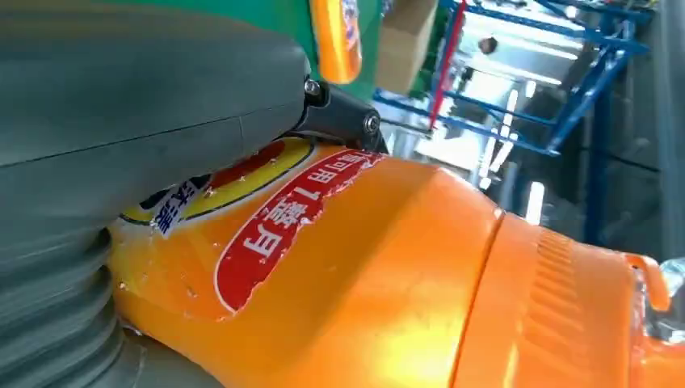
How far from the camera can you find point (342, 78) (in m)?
0.626

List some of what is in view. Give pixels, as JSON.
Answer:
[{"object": "label", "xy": [275, 219]}]
